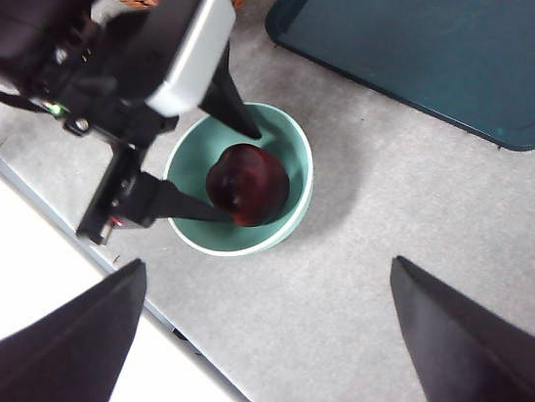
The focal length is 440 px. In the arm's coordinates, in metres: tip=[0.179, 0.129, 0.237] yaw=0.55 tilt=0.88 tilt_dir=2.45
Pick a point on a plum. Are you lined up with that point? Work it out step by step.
Plum: at (248, 179)
Going straight down, the gripper lands at: (379, 335)
Error right in the image ≈ -0.071 m
Error up in the image ≈ 0.097 m
Image right, in the arm's axes = (cos(yaw), sin(yaw)) = (cos(0.55), sin(0.55)) = (0.853, 0.523)
Image up, in the arm's axes = (-sin(yaw), cos(yaw)) = (-0.523, 0.853)
Move = error right * image right + error up * image up = -0.071 * (0.853, 0.523) + 0.097 * (-0.523, 0.853) = (-0.111, 0.046) m
Goal = tip + move = (0.179, 0.129) + (-0.111, 0.046) = (0.068, 0.175) m
Distance to move = sqrt((-0.111)^2 + 0.046^2) = 0.120 m
Lined up (within 0.02 m)? 0.120 >= 0.02, so no
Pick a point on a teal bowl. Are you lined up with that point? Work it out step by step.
Teal bowl: at (198, 150)
Going straight down, the gripper lands at: (379, 335)
Error right in the image ≈ -0.121 m
Error up in the image ≈ 0.136 m
Image right, in the arm's axes = (cos(yaw), sin(yaw)) = (cos(0.55), sin(0.55)) = (0.853, 0.523)
Image up, in the arm's axes = (-sin(yaw), cos(yaw)) = (-0.523, 0.853)
Move = error right * image right + error up * image up = -0.121 * (0.853, 0.523) + 0.136 * (-0.523, 0.853) = (-0.174, 0.053) m
Goal = tip + move = (0.179, 0.129) + (-0.174, 0.053) = (0.005, 0.182) m
Distance to move = sqrt((-0.174)^2 + 0.053^2) = 0.182 m
Lined up (within 0.02 m)? 0.182 >= 0.02, so no
